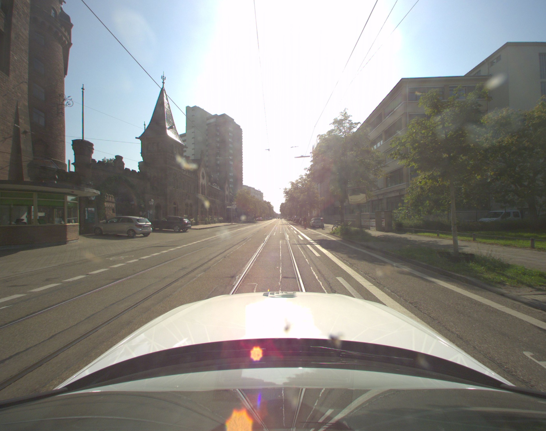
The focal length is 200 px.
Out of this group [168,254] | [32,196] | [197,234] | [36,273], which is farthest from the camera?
[197,234]

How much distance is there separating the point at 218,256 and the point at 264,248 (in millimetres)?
2594

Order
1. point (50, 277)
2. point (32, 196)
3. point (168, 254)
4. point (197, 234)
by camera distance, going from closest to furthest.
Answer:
1. point (50, 277)
2. point (168, 254)
3. point (32, 196)
4. point (197, 234)

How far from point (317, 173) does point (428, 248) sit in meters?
10.2

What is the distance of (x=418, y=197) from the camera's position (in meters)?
16.4

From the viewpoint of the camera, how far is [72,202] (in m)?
12.1

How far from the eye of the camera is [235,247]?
10.6 meters

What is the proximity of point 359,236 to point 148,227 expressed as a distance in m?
16.6

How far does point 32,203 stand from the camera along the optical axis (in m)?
10.4

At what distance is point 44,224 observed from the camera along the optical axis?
38.4 feet

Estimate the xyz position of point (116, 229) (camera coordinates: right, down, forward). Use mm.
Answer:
(-12422, 1188, 15862)

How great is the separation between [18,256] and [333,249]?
13.5 m

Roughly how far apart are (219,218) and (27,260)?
38652mm

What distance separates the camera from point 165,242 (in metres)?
13.9

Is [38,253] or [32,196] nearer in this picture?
[38,253]

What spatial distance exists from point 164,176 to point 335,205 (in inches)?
2141

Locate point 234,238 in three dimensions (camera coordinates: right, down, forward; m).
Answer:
(-3.12, 1.79, 15.03)

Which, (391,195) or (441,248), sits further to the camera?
(391,195)

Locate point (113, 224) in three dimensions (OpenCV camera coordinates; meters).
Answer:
(-12.76, 0.75, 15.90)

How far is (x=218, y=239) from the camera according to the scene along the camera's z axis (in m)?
14.8

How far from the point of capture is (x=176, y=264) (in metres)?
6.84

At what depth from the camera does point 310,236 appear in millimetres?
15896

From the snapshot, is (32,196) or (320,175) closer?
(32,196)
